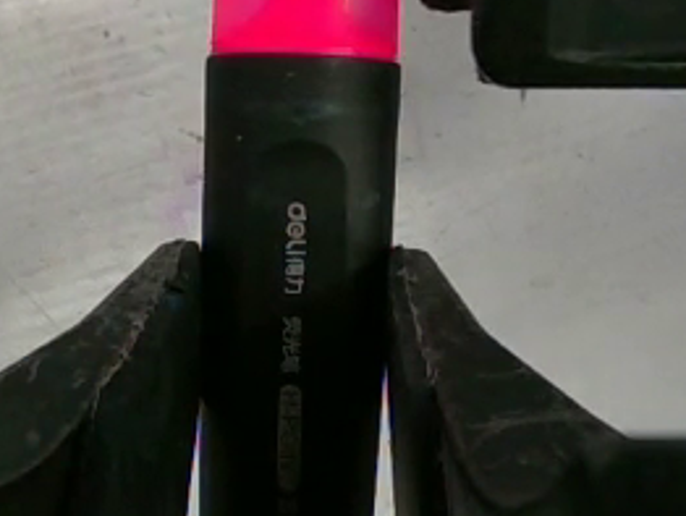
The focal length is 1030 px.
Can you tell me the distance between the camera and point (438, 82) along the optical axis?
11.13 inches

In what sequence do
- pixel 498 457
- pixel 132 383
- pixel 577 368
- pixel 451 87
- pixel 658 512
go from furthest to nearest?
pixel 577 368 > pixel 451 87 > pixel 132 383 > pixel 498 457 > pixel 658 512

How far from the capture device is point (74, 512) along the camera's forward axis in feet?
0.254

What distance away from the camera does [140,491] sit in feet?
0.333

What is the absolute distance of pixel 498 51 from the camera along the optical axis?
11.8 centimetres

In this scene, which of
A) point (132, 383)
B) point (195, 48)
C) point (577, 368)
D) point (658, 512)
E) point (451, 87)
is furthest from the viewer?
point (577, 368)

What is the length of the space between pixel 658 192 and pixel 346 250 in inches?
8.13

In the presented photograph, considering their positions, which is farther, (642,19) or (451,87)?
(451,87)

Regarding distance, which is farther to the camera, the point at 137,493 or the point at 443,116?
the point at 443,116

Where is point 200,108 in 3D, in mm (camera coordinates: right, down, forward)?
(-36, -38, 256)

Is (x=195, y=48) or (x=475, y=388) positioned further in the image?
(x=195, y=48)

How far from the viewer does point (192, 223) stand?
0.852 feet

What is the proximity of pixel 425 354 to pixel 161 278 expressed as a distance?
0.041 meters

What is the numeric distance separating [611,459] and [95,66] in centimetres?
22.3

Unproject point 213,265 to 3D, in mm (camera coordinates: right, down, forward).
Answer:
(-18, 1, 142)

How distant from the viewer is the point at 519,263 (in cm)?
30.2

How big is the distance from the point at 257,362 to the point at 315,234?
1.9 cm

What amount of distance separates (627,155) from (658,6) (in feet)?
0.666

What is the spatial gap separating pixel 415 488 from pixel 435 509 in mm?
19

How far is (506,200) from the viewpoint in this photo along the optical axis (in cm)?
29.8

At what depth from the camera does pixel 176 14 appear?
0.250 meters

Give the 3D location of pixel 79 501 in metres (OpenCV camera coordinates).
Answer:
(-0.020, 0.018, 0.079)

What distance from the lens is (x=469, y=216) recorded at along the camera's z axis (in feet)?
0.962
